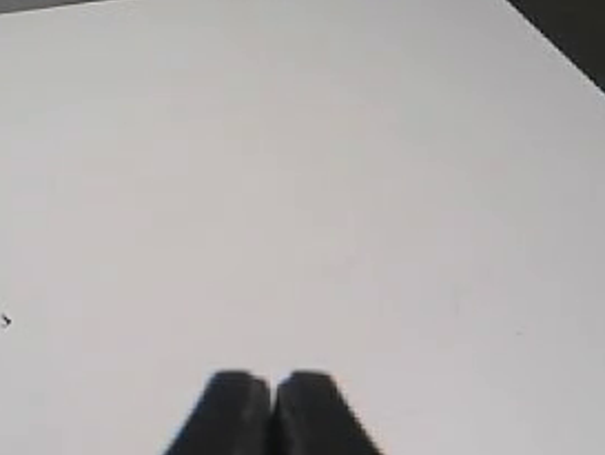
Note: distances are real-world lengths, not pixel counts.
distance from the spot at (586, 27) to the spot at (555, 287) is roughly 91.2 inches
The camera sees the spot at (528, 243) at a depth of 18.3 inches.
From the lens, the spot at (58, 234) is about 18.8 inches away.
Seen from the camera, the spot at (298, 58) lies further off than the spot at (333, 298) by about 6.8 inches.
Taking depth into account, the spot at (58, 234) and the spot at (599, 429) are 9.4 inches apart.
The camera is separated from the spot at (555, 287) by 17.3 inches.
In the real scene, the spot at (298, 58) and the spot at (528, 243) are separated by 8.0 inches, point to point.
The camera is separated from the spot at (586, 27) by 103.5 inches.
